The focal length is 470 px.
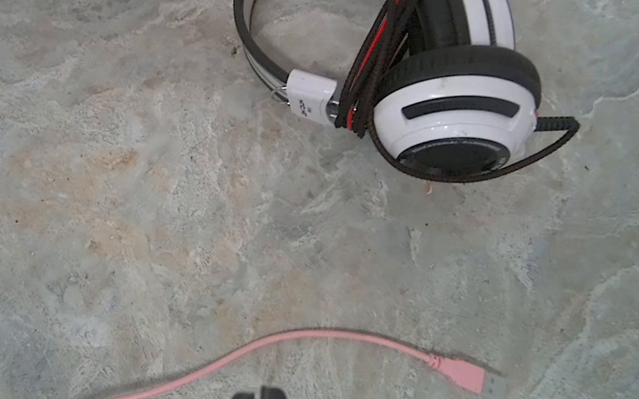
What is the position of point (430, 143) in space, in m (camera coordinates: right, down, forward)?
(0.063, -0.032, 0.289)

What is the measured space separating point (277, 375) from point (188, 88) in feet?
0.66

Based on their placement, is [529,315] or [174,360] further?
[529,315]

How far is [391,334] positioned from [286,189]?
0.12m

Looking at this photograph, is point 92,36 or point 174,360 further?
point 92,36

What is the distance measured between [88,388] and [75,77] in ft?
0.68

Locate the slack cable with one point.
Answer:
(167,386)

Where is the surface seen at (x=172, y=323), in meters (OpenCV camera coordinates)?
(-0.098, 0.076, 0.304)

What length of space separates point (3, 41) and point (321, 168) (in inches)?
10.43

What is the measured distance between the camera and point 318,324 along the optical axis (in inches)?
12.67

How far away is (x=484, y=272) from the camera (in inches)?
13.86

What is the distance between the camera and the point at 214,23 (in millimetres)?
363

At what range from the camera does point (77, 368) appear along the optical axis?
28.7 centimetres

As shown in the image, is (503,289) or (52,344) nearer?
(52,344)

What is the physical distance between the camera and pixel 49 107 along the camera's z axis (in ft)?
1.05

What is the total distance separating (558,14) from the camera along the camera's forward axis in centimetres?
42.3

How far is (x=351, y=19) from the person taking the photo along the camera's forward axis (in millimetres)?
387

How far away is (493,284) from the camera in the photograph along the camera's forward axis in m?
0.35
